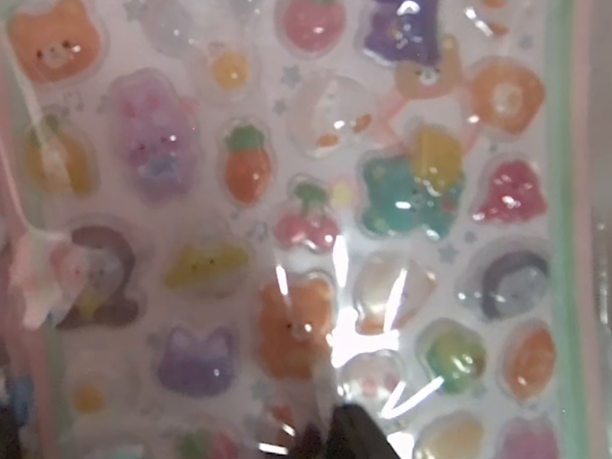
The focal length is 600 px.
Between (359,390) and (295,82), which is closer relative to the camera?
(295,82)

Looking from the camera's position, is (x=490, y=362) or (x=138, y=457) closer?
(x=138, y=457)

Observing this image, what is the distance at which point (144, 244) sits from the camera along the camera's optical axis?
97mm

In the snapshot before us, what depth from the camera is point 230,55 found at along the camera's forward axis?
0.299ft

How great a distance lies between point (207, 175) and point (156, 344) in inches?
1.12

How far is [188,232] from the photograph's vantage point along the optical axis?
99 millimetres

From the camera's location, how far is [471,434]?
0.439 ft

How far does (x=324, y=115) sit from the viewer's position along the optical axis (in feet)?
0.330

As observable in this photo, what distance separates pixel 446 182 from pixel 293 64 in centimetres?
3.6

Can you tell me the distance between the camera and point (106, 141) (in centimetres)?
9.0

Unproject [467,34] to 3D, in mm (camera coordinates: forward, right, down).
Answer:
(105, 26, -31)

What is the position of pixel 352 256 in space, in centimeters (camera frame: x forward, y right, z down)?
(11.2, 0.7, 0.4)

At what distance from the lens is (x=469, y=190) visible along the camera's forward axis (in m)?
0.118

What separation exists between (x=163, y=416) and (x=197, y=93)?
0.052 m

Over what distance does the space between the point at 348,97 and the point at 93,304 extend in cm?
5.3

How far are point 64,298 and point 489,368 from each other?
8.1cm

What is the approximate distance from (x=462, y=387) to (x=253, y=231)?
52mm

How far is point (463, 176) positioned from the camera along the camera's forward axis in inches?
4.57

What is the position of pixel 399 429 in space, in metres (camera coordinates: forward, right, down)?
(0.127, 0.015, 0.033)

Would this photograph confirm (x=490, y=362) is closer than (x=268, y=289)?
No

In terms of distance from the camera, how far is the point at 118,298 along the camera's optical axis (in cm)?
9.9
